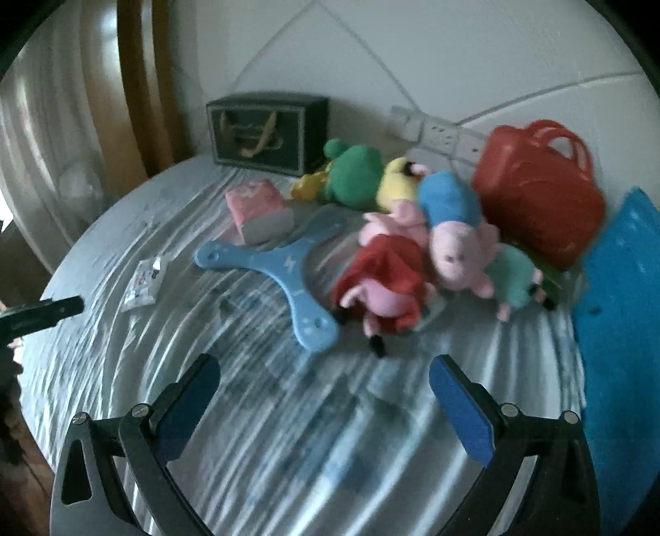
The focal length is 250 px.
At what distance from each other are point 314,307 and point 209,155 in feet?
1.932

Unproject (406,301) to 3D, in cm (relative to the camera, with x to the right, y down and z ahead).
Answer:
(8.6, 2.1, 26.7)

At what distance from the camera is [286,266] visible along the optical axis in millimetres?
364

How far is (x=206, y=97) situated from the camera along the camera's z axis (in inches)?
20.84

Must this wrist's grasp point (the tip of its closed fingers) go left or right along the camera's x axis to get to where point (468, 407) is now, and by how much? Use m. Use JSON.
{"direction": "right", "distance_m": 0.048}

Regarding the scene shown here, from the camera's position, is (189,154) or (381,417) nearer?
(381,417)

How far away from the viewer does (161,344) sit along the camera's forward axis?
276 millimetres

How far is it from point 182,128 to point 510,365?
0.981 m

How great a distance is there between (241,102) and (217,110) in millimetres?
66

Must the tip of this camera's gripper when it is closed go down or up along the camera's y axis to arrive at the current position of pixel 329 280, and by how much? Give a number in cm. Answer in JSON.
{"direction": "up", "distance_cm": 3.8}

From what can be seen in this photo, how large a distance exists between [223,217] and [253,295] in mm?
192

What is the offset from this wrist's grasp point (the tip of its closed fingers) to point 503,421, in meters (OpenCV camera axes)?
(0.054, 0.007, -0.073)

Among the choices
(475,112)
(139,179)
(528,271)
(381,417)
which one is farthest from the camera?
(139,179)

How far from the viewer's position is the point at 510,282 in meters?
0.294

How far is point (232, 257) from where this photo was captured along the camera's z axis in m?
0.367

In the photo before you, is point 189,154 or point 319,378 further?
point 189,154

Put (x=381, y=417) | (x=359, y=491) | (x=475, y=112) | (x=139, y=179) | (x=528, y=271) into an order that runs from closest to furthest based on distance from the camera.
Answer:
(x=359, y=491) < (x=381, y=417) < (x=528, y=271) < (x=475, y=112) < (x=139, y=179)

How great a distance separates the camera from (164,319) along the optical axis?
0.986 feet

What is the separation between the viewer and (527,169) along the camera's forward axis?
0.301 m

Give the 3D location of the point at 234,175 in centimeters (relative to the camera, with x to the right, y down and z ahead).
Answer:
(-21.6, -24.9, 53.3)

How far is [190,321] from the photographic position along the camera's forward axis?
30.3 centimetres

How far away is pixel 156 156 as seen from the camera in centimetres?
60.5

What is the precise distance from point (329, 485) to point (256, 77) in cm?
78.6

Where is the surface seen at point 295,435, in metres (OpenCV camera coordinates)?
(-0.032, 0.161, 0.232)

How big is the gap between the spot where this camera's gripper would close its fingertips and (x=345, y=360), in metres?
0.170

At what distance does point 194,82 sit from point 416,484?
0.975 metres
